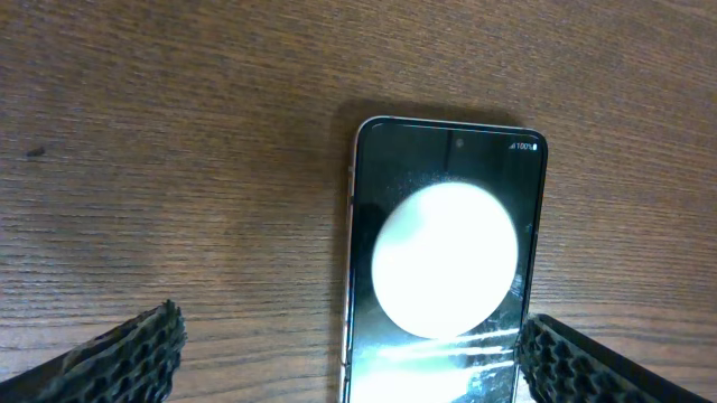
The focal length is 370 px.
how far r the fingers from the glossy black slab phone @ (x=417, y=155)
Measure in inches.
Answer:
Distance is 2.3 in.
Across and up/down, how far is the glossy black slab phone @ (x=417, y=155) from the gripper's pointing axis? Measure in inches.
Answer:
Go 0.8 in right and 1.3 in up.
